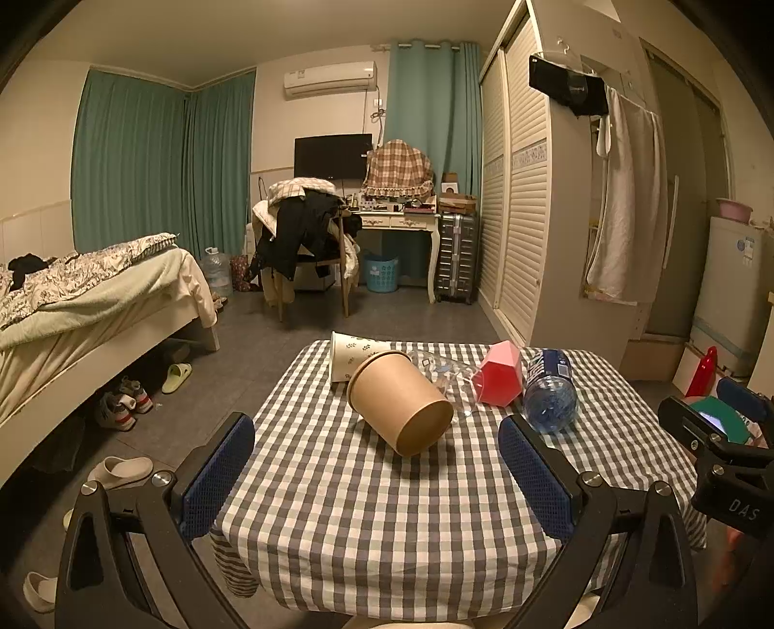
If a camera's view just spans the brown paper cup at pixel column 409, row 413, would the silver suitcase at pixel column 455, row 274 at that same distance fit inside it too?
No.

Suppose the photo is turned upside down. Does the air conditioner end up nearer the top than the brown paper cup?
No.

